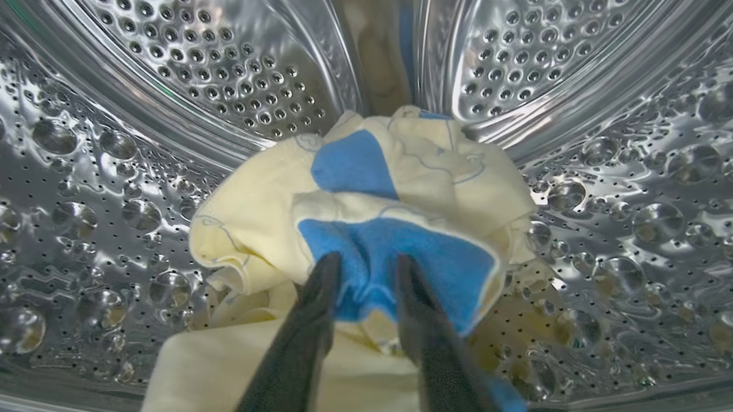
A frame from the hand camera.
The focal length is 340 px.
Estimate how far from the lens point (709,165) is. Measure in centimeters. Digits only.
19.7
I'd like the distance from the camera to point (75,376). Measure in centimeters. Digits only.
17.9
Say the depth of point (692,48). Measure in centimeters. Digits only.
21.9
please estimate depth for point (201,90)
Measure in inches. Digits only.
11.5
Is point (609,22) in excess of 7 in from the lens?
Yes
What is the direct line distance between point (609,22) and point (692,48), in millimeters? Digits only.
58
